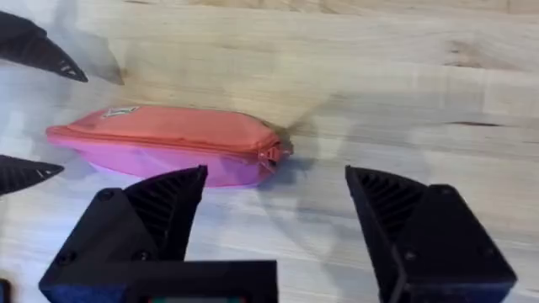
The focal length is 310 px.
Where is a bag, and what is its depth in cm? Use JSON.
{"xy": [168, 147], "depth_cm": 29.3}
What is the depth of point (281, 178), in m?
0.360
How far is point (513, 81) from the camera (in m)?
0.319
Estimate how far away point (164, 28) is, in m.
0.363
